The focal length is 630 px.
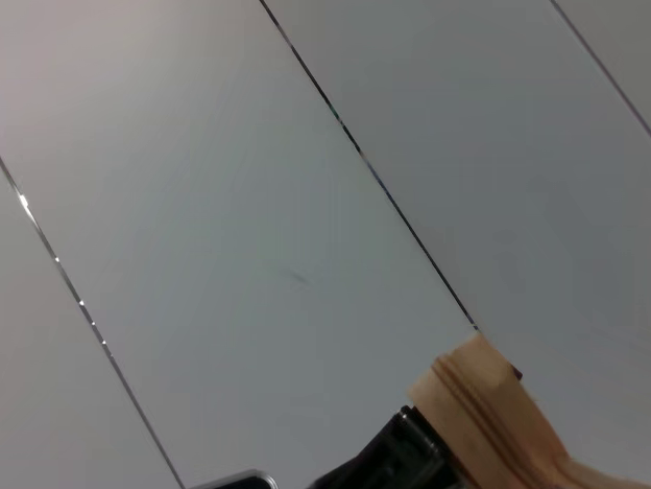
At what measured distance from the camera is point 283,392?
72.3cm

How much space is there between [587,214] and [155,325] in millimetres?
471

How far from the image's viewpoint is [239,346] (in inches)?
28.57

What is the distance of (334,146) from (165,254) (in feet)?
0.75

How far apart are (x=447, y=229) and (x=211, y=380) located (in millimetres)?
313

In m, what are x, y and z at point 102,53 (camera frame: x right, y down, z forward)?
(-0.254, -0.217, 0.728)

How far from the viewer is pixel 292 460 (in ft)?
2.34

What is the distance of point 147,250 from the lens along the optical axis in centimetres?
72.4

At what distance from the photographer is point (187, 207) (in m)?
0.73

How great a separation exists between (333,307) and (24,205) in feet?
1.19

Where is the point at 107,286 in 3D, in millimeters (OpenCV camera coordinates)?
(-245, 48, 718)

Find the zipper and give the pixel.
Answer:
(487, 412)

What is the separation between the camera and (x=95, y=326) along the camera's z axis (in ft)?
2.34

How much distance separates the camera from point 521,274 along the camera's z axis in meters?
0.64

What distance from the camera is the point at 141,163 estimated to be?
72.8cm
